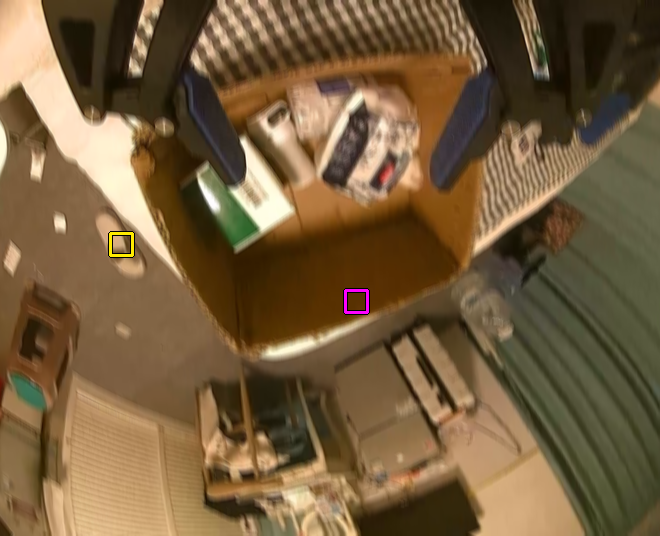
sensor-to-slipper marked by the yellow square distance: 827 mm.
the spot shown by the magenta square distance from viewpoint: 300 mm.
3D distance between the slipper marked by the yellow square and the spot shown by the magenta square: 962 mm.
